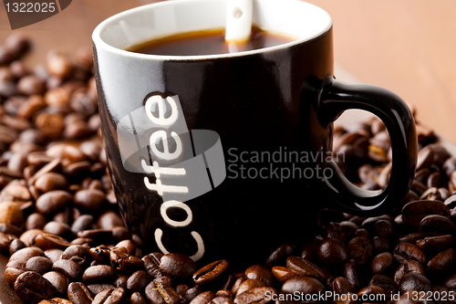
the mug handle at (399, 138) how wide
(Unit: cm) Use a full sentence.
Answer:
The real-world width of the mug handle at (399, 138) is close to 2.4 cm.
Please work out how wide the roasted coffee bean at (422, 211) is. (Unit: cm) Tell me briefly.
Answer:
The roasted coffee bean at (422, 211) is roughly 0.7 cm across.
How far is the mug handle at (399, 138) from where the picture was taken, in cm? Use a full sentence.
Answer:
From where the picture was taken, the mug handle at (399, 138) is about 18.3 cm away.
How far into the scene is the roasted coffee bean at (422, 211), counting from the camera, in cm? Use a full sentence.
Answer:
Looking through the camera, the roasted coffee bean at (422, 211) is about 20.5 cm away.
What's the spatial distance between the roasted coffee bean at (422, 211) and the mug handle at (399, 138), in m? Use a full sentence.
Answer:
The mug handle at (399, 138) lies at a distance from the roasted coffee bean at (422, 211) of about 0.032 m.
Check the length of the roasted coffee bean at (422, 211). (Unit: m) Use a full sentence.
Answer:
Measured along its longest side, the roasted coffee bean at (422, 211) is about 0.013 m.
